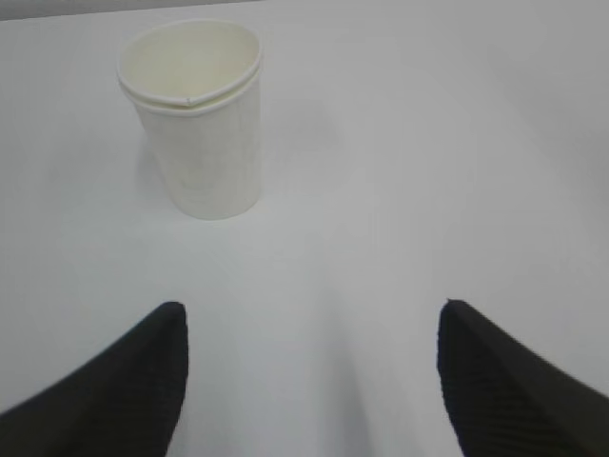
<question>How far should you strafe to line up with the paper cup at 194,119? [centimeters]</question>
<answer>left by 5.0 cm</answer>
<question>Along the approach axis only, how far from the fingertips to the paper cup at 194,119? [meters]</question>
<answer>0.101 m</answer>
